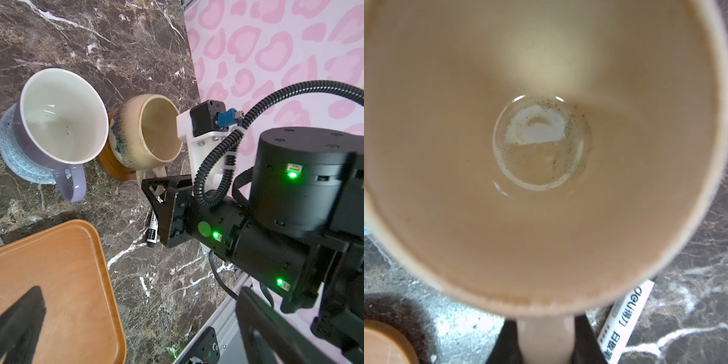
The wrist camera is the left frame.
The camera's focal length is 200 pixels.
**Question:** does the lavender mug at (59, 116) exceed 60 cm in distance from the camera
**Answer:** no

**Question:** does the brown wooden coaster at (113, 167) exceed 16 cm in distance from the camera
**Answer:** yes

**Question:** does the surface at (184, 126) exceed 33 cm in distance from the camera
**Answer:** no

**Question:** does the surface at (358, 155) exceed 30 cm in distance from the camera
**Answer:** no

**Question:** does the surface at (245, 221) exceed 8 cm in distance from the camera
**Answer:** yes

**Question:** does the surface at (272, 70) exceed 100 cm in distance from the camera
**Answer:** no

